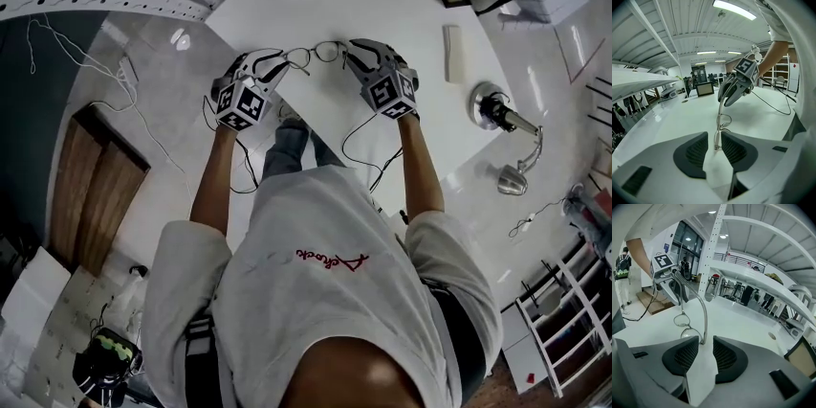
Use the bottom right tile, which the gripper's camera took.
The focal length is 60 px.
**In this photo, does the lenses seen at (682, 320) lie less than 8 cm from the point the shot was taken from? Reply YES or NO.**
NO

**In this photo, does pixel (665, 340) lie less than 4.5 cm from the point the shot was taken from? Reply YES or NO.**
NO

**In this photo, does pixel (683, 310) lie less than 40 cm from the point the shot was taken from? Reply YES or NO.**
YES

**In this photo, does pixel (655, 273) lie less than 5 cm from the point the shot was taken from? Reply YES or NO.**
NO

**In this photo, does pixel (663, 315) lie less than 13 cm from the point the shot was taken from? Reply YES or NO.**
NO

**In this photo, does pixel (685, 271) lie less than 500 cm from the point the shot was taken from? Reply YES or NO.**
YES

